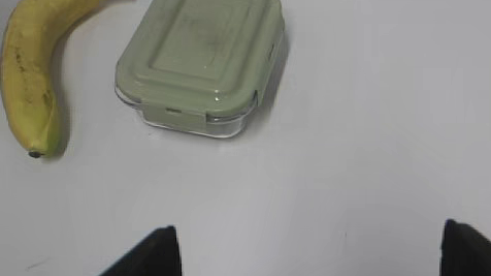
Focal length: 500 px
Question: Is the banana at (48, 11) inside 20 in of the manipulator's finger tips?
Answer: Yes.

